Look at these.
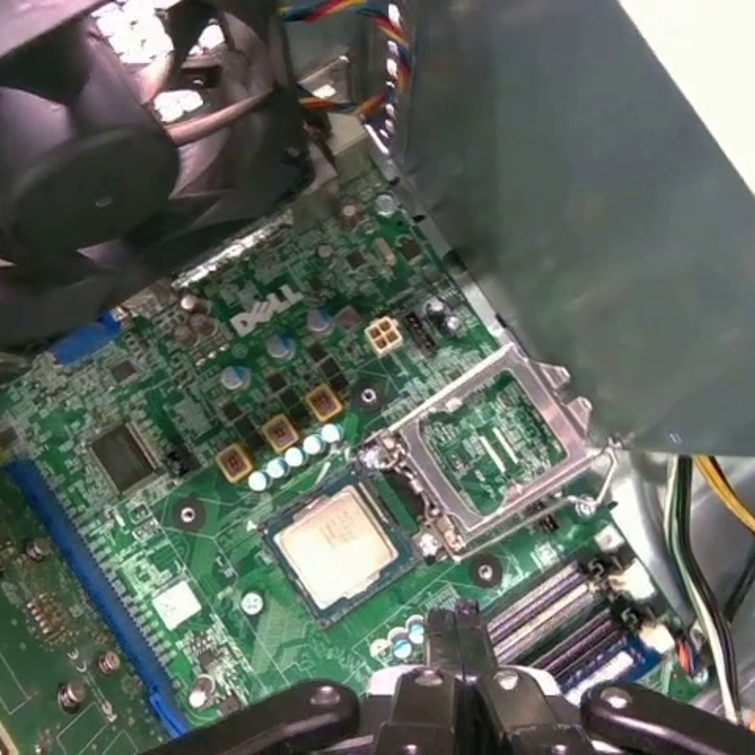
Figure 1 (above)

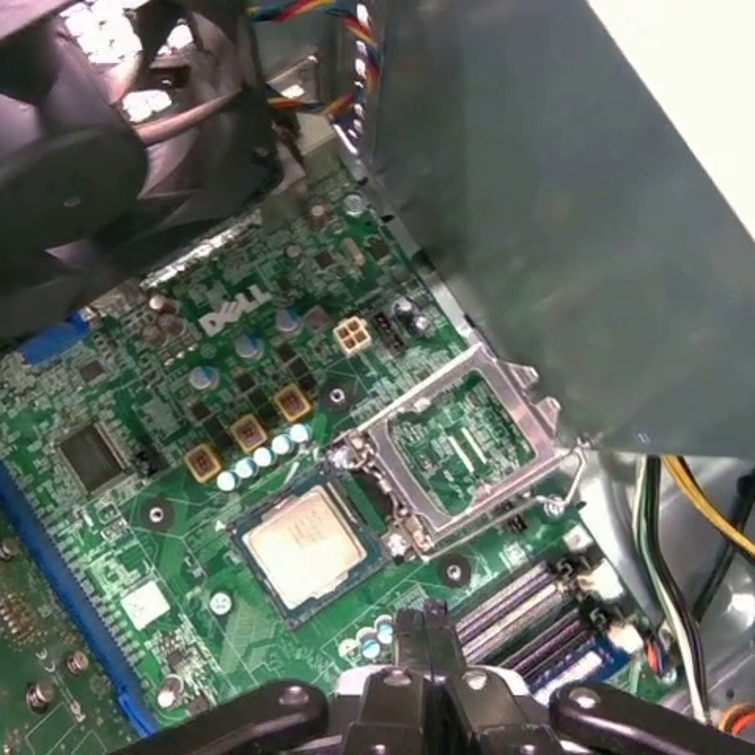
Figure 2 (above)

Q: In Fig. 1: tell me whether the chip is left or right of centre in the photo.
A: left
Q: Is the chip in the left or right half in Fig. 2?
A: left
